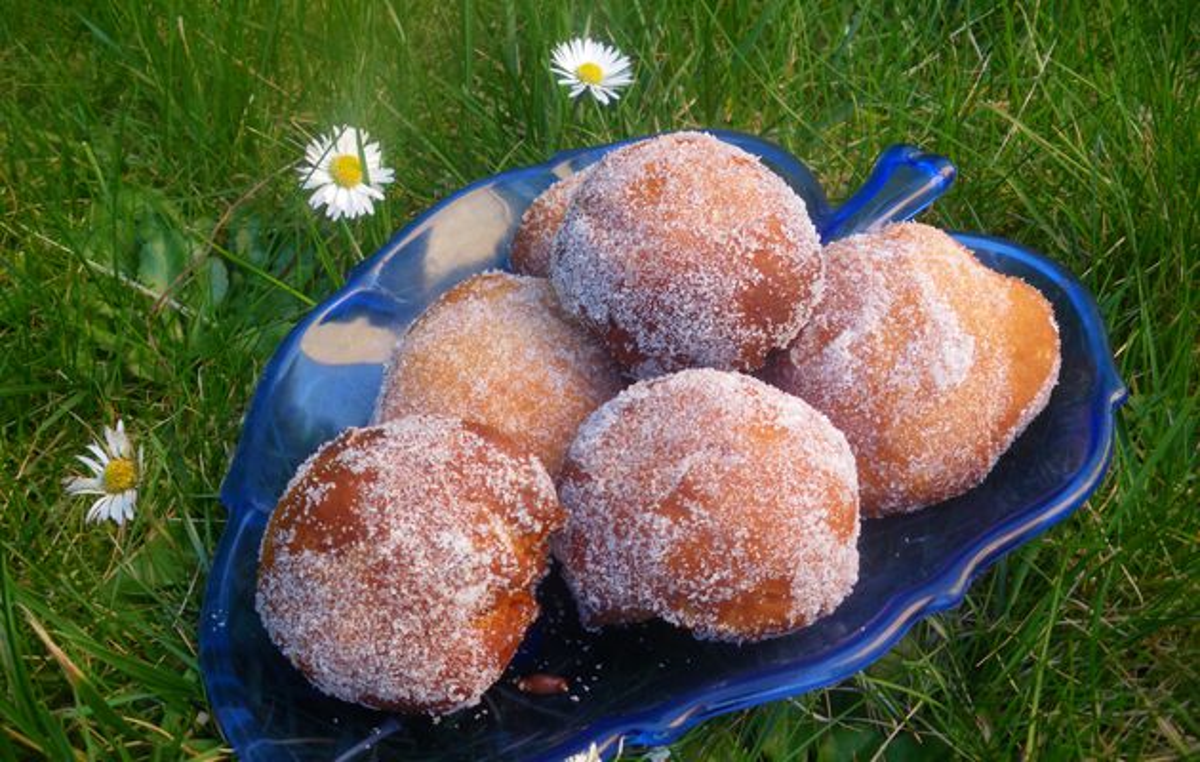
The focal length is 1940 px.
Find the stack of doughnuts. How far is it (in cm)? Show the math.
Position in the image: (646, 425)
Edge pixels: (258, 597), (1006, 277)
Size in the image = √((1006 − 258)² + (597 − 277)²) = 814 px
Real size ≈ 16.1 cm
Depth = focal length × real size / size in the image = 1940 × 16.1 / 814 = 38.4 cm
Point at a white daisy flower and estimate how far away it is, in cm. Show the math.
Position in the image: (109, 477)
Edge pixels: (101, 521), (119, 420)
Size in the image = √((119 − 101)² + (521 − 420)²) = 103 px
Real size ≈ 2.4 cm
Depth = focal length × real size / size in the image = 1940 × 2.4 / 103 = 45.2 cm
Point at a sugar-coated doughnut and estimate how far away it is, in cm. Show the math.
Position in the image: (408, 564)
Edge pixels: (305, 671), (515, 446)
Size in the image = √((515 − 305)² + (671 − 446)²) = 308 px
Real size ≈ 5.7 cm
Depth = focal length × real size / size in the image = 1940 × 5.7 / 308 = 35.9 cm
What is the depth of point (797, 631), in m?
0.382
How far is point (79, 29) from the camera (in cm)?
58.7
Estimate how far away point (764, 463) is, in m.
0.369
